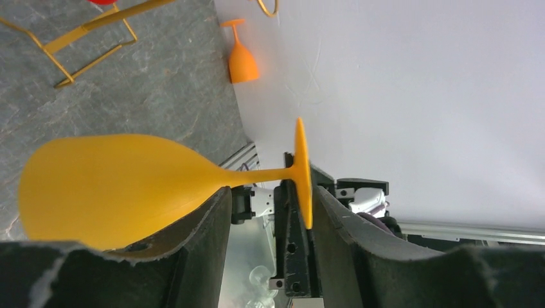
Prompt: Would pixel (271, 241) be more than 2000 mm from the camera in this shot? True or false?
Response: False.

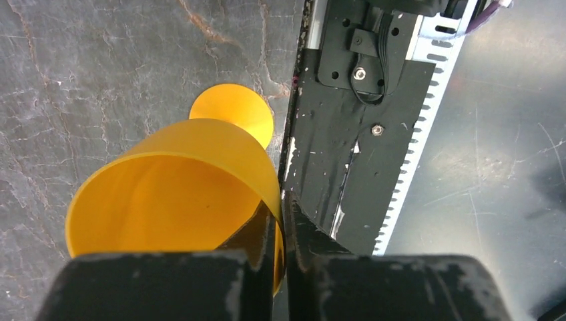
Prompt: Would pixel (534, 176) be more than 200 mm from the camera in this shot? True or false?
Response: True.

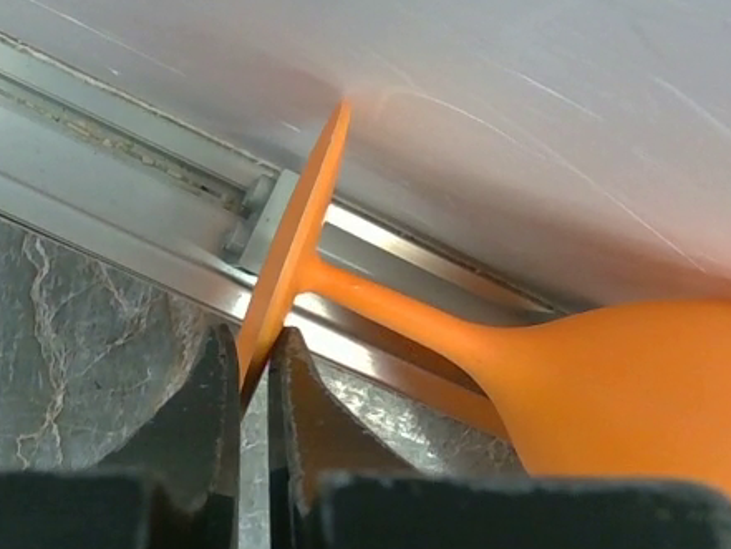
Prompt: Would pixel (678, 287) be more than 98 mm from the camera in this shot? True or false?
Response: True.

